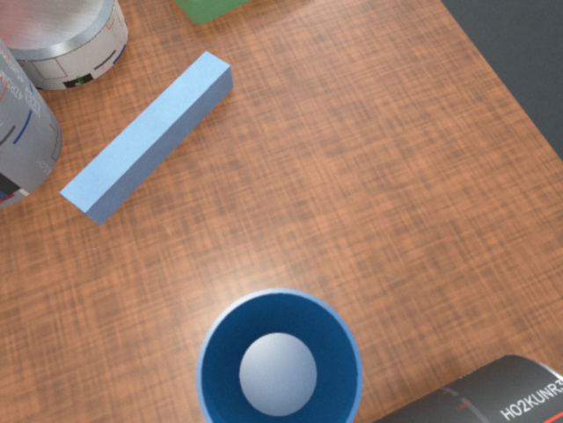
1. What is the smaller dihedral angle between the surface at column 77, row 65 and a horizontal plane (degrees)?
90°
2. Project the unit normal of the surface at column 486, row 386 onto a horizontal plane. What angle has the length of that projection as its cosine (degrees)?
26°
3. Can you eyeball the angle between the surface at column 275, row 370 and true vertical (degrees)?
90°
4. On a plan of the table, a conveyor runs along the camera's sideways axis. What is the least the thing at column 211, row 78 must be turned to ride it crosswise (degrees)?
34°
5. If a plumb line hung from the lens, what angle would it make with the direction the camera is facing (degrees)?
22°
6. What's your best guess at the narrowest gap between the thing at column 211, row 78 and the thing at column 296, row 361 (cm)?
10 centimetres
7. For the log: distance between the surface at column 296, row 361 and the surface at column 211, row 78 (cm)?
17 centimetres
